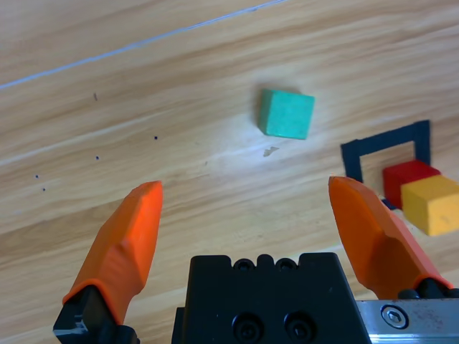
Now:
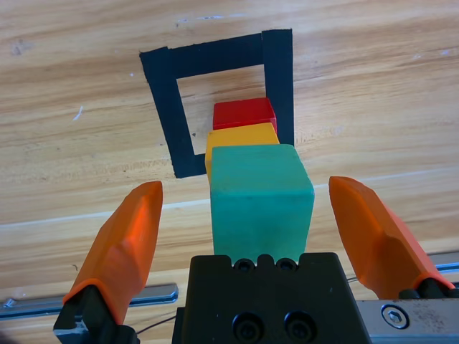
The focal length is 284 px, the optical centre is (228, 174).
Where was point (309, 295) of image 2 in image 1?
on the gripper
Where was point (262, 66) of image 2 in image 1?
[412, 142]
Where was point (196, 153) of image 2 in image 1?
hidden
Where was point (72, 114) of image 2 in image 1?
[291, 187]
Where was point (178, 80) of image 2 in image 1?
[360, 157]
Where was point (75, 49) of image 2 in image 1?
[303, 147]
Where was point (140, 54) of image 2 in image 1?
[341, 145]
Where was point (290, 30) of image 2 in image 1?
[428, 120]
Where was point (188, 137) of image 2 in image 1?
hidden
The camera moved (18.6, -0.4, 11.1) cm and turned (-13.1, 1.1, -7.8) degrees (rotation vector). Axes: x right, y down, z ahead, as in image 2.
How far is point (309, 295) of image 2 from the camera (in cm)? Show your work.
Same point in image 1: it moves with the camera, so can't triangulate
Depth ≈ 6.6 cm
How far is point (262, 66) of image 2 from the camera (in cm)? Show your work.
Same point in image 1: (412, 142)
Lens distortion: small
With the camera's turn undone = (412, 142) rotated by (13.1, -1.1, 7.8) degrees = (419, 101)
Parallax in x = 419 - 262 = 157 px
Pixels from centre = 419 - 228 = 191 px
Depth = (focal length × move right - pixels from centre × move ahead) / parallax = (284 × 18.6 - 191 × 11.1) / 157 = (5282.4 - 2120.1) / 157 = 3162.3 / 157 = 20.1 cm
